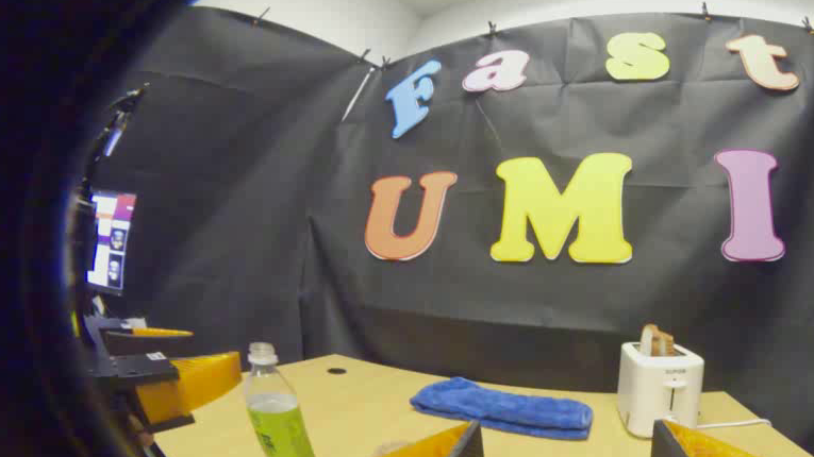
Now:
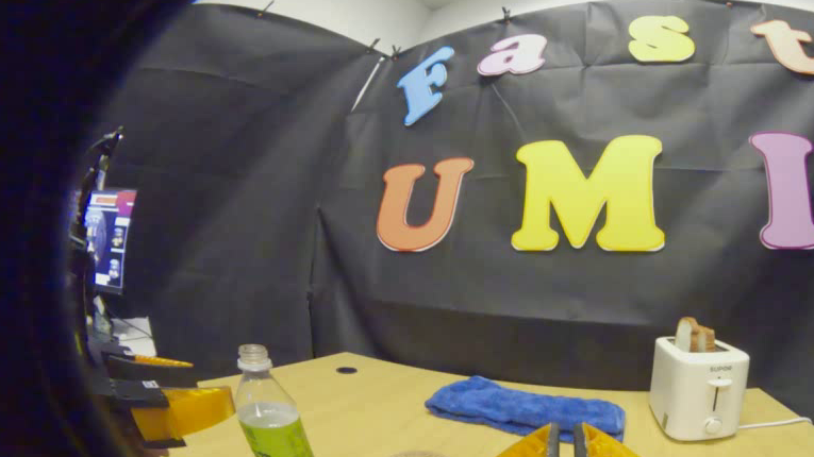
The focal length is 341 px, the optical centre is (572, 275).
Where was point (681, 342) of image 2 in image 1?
[644, 347]
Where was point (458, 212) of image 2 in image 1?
[441, 223]
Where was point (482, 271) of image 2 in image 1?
[463, 280]
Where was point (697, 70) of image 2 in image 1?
[670, 88]
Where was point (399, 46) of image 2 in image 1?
[389, 56]
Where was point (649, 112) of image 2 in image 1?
[622, 129]
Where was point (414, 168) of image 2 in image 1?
[401, 180]
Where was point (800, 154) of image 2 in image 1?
[764, 170]
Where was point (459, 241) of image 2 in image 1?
[442, 251]
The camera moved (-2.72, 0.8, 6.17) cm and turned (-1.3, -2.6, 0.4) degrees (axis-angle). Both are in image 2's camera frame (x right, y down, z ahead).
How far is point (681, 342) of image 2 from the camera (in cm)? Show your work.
In image 1: (644, 347)
Lens distortion: too large to triangulate
Depth by eye: about 60.0 cm
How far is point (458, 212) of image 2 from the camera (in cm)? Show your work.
In image 1: (441, 223)
Lens distortion: too large to triangulate
Depth by eye: about 86.3 cm
